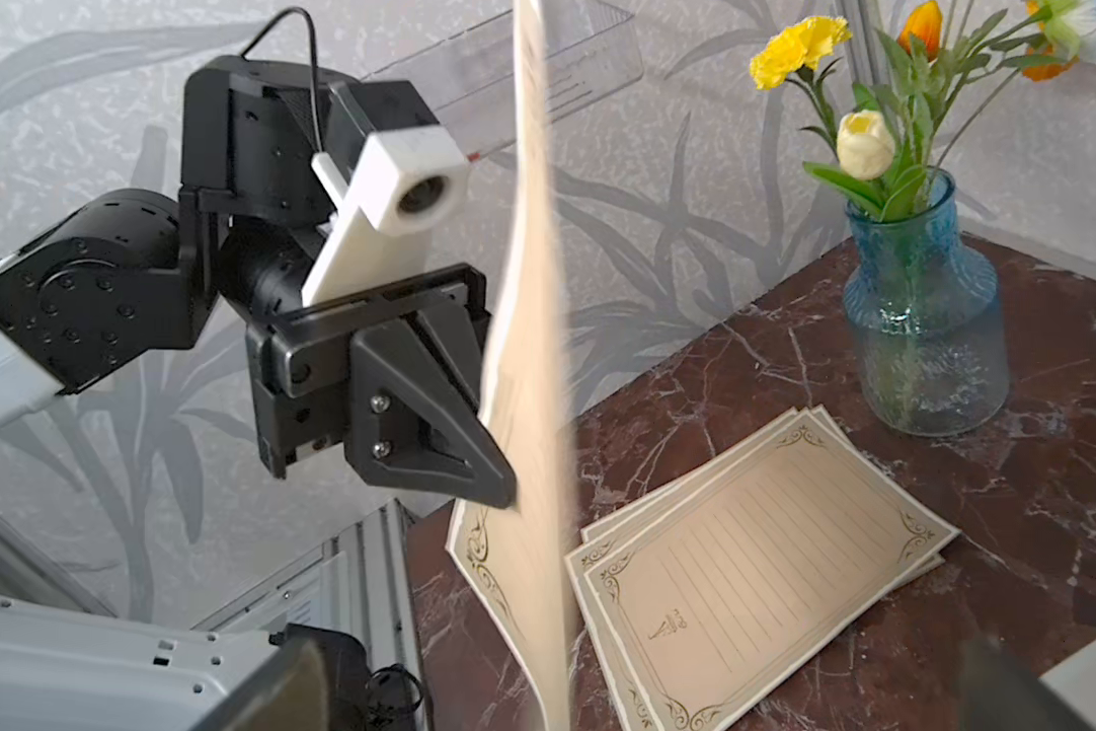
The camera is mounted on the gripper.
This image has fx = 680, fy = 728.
In the camera's frame, what displacement brings the stationery paper at 735,585 to where the vase at 925,306 is? Give left/right, up/down and forward/back.
[A] right by 14.7 cm, down by 20.7 cm and back by 0.9 cm
[B] right by 14.7 cm, up by 20.7 cm and back by 0.9 cm
[C] left by 14.7 cm, up by 20.7 cm and back by 0.9 cm
[D] left by 14.7 cm, down by 20.7 cm and back by 0.9 cm
B
Would the stationery paper at 735,585 turn out narrow enough for fingers spreading to 40 cm?
[A] No
[B] Yes
B
